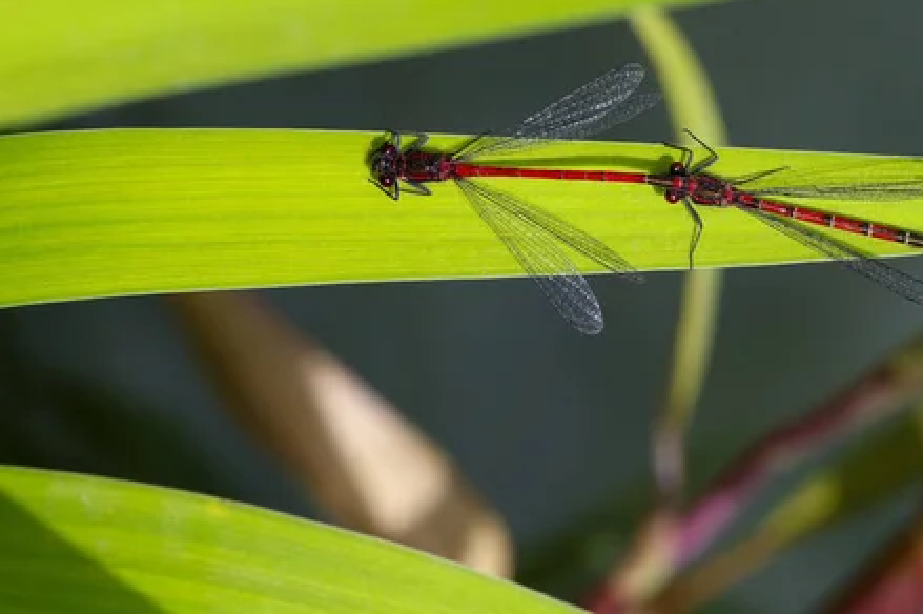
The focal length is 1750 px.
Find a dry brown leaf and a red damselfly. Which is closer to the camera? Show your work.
Dry brown leaf: at (339, 436), depth ≈ 23.5 cm
Red damselfly: at (823, 188), depth ≈ 18.7 cm
Depths: 18.7 < 23.5
Closer: red damselfly
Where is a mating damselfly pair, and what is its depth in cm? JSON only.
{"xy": [673, 181], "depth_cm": 17.9}
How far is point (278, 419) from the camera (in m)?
0.238
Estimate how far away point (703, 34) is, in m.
0.301
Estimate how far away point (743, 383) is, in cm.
30.0
